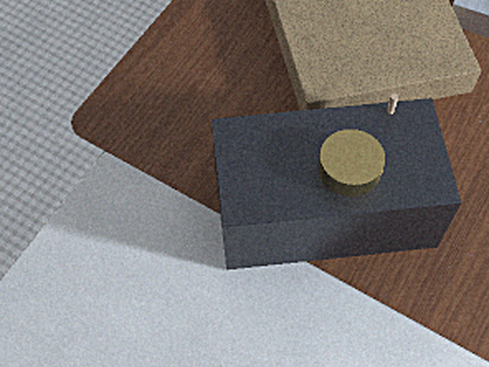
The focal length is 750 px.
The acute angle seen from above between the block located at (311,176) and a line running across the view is 7°.
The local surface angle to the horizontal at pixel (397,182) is 0°.
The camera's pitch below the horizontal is 60°.
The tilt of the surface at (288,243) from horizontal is 90°.
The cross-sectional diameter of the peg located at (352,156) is 0.04 m.
